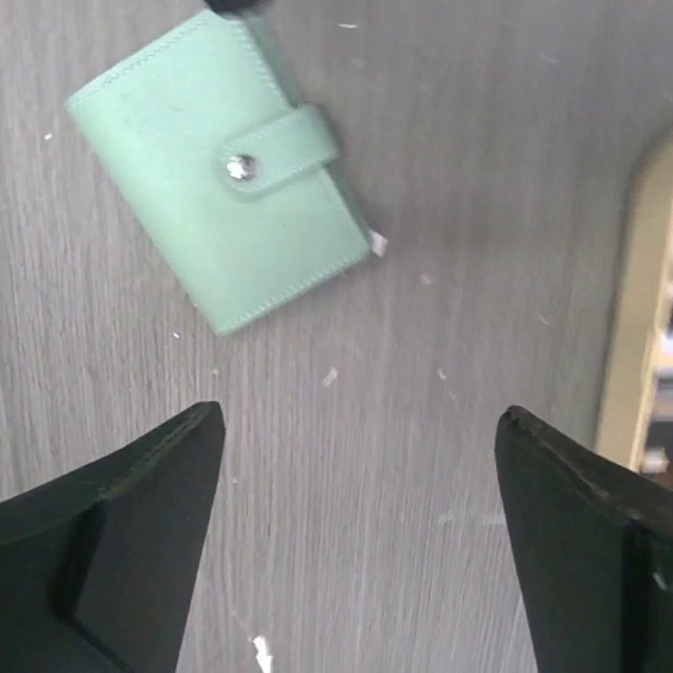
width check, the sage-green folding wallet vs 0.18 m: is it wider
Format: JSON
Answer:
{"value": false}
Estimate the camera's range to the sage-green folding wallet. Answer in m. Format: JSON
Answer:
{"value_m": 0.220}
